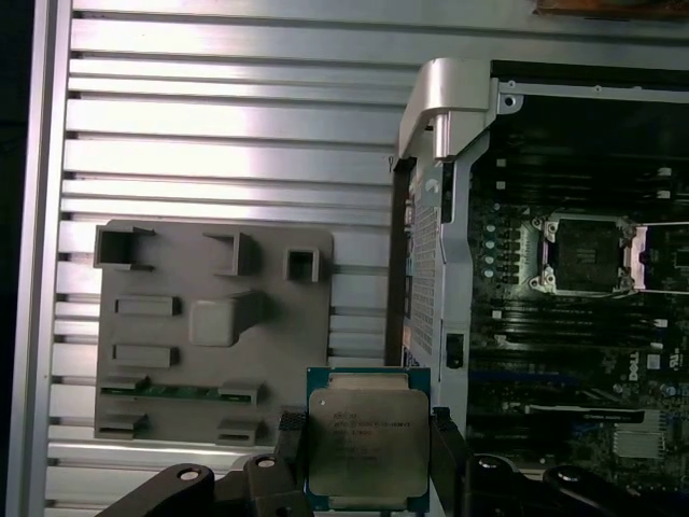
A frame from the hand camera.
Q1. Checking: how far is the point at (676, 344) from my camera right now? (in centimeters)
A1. ~38.8 centimeters

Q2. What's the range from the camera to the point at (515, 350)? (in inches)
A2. ~15.2 inches

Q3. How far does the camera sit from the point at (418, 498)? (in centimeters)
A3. ~15.1 centimeters

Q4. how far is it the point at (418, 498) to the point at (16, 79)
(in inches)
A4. ~64.4 inches

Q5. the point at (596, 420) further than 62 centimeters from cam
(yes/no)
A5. no

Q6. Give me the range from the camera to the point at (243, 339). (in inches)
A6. ~15.9 inches

